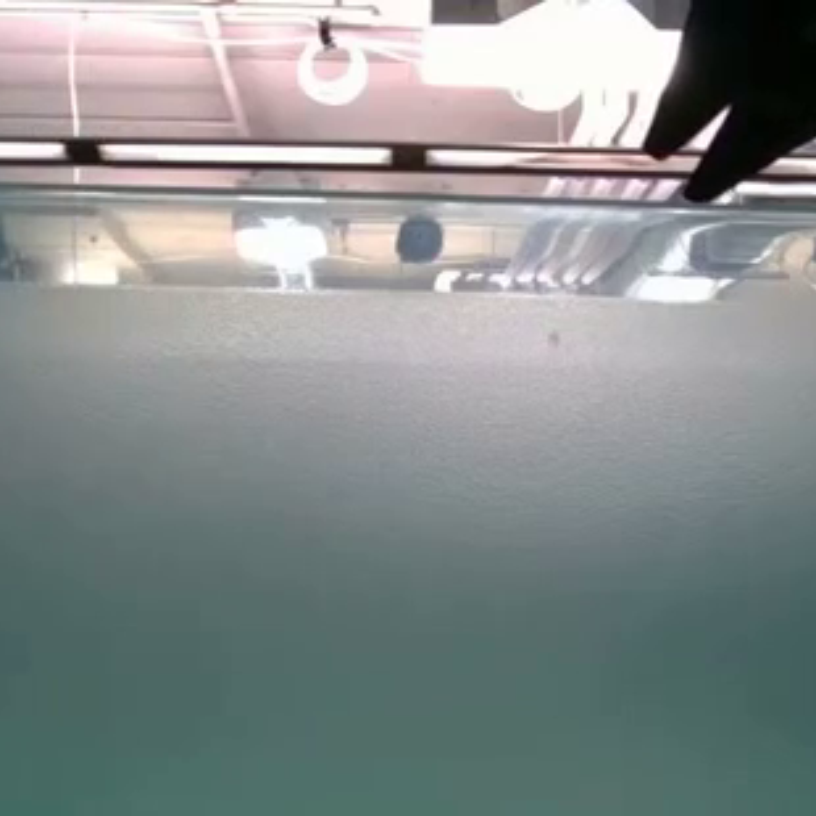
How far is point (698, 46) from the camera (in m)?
0.342
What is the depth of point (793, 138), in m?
0.389
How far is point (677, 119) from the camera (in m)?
0.351
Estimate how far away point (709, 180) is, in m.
0.401
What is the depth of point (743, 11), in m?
0.332
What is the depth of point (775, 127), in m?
0.389
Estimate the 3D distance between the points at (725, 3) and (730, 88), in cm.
3.4
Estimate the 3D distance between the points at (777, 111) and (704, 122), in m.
0.068
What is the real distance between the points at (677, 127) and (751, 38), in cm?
4.0
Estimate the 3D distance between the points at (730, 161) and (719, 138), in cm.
1.4
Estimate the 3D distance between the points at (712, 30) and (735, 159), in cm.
7.2
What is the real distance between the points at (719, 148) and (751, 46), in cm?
7.8
